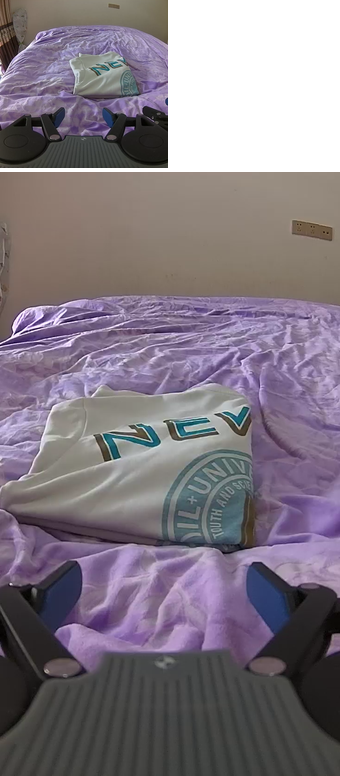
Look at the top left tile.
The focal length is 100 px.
Estimate depth: the purple bedspread @ x=42, y=72.
a. 42.6 cm
b. 5.5 cm
c. 21.5 cm
d. 10.9 cm
Answer: a
Estimate depth: the white T-shirt @ x=101, y=76.
a. 71.2 cm
b. 35.5 cm
Answer: b
Estimate depth: the spot at pixel x=67, y=44.
a. 255.5 cm
b. 32.1 cm
c. 64.1 cm
d. 128.0 cm
Answer: c
Estimate depth: the spot at pixel x=65, y=42.
a. 110.7 cm
b. 67.2 cm
c. 182.3 cm
Answer: b
Estimate depth: the spot at pixel x=31, y=84.
a. 61.3 cm
b. 32.6 cm
Answer: b
Estimate depth: the spot at pixel x=60, y=25.
a. 167.1 cm
b. 264.6 cm
c. 105.6 cm
Answer: a
For this photo, is the spot at pixel x=35, y=22 or the spot at pixel x=100, y=104 closer to the camera?
a. the spot at pixel x=100, y=104
b. the spot at pixel x=35, y=22
Answer: a
What depth does the camera see the spot at pixel x=27, y=42 at?
a. 816.8 cm
b. 177.8 cm
c. 381.0 cm
d. 1750.9 cm
Answer: b
